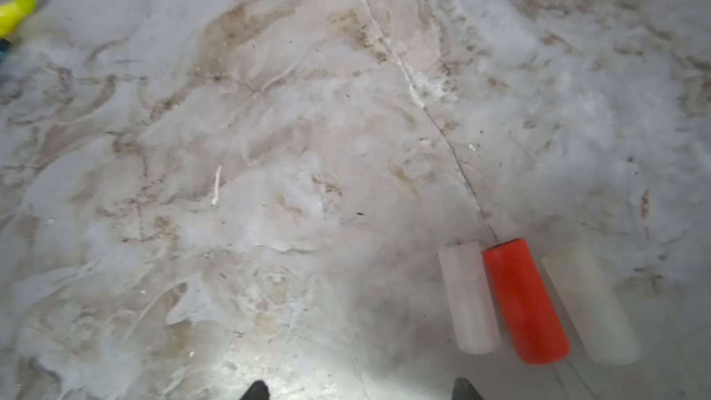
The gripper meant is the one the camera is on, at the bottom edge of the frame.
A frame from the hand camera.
sideways and vertical correction to aim the gripper at the red cap seen at (535, 328)?
Roughly 0.058 m to the right and 0.008 m up.
How far ahead of the fingertips, along the gripper's axis, is the red cap seen at (535, 328)?
0.018 m in the pointing direction.
